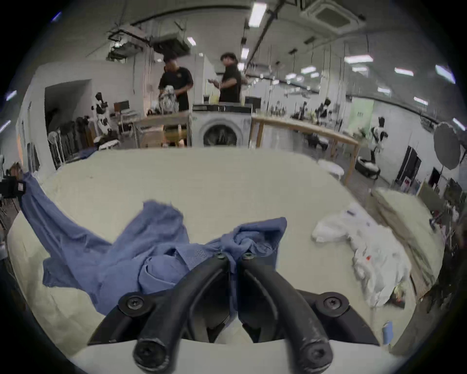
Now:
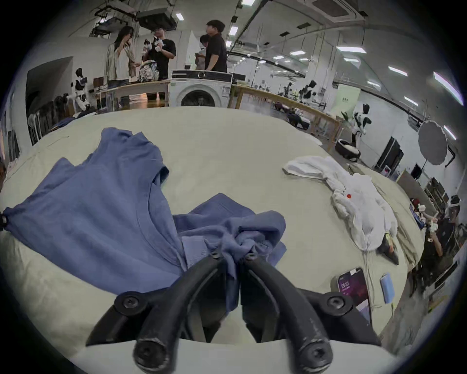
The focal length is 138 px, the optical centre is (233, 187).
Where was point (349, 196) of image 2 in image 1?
[368, 257]
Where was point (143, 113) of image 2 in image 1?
[167, 156]
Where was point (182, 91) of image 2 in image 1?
[203, 125]
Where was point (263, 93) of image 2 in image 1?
[281, 122]
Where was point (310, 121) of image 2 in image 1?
[328, 141]
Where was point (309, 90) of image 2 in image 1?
[324, 109]
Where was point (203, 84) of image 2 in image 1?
[224, 118]
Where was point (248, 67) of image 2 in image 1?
[263, 88]
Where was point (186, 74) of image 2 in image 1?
[206, 107]
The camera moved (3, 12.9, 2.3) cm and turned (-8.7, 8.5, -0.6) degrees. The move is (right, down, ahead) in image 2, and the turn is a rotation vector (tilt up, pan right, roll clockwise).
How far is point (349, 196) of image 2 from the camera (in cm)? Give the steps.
Match in image 1: (368, 257)
Lens distortion: too large to triangulate
Depth ≈ 26.8 cm
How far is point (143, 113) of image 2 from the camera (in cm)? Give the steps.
Match in image 1: (167, 156)
Lens distortion: too large to triangulate
Depth ≈ 58.8 cm
